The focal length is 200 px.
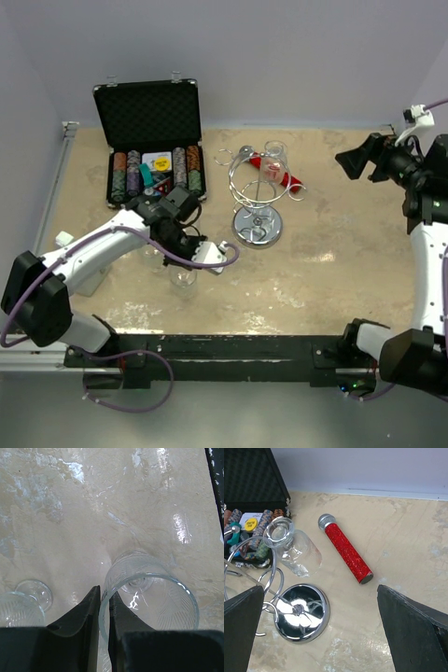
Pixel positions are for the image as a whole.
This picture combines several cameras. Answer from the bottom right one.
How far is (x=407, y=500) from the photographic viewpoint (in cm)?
56.2

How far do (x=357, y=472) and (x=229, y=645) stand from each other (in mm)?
599

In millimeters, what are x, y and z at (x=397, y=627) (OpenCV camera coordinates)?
(34, 37, 110)

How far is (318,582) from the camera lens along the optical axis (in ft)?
1.708

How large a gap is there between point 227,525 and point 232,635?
676 mm

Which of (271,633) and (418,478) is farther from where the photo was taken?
(418,478)

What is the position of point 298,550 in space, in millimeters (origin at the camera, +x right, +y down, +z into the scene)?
(-62, -16, 331)

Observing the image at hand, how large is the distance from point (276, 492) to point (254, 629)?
1.866ft

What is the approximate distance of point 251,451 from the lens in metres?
0.527

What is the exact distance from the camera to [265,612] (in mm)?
523

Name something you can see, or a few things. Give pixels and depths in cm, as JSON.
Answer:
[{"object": "red glitter microphone", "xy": [347, 548], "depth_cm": 50.4}]

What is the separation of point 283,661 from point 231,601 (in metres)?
0.413

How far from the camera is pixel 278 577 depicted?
56.6 centimetres

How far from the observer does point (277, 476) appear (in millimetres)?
569

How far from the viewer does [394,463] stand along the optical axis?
0.531 m

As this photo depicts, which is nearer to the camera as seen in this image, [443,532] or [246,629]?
[246,629]

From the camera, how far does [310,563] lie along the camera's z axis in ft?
1.188
